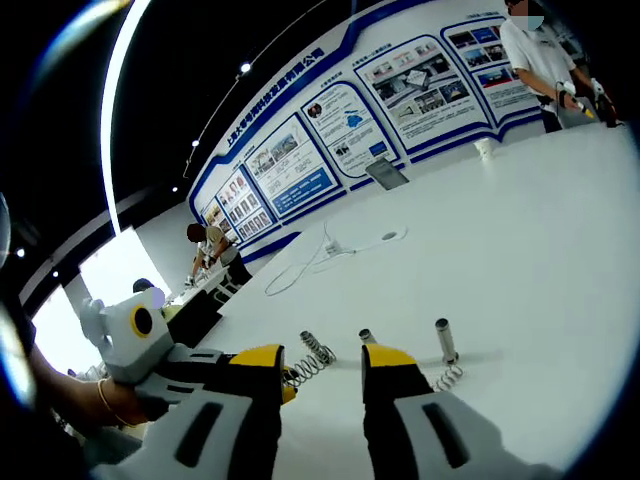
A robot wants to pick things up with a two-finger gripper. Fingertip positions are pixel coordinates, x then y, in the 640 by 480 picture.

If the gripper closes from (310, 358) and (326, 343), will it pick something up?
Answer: Yes

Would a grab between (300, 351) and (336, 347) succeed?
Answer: Yes

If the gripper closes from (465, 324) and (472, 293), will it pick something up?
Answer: No

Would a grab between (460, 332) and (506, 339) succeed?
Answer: No

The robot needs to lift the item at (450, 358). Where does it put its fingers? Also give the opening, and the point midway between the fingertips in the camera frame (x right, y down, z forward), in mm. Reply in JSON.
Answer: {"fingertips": [[437, 353], [456, 334]], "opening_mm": 25, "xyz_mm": [109, 85, 148]}

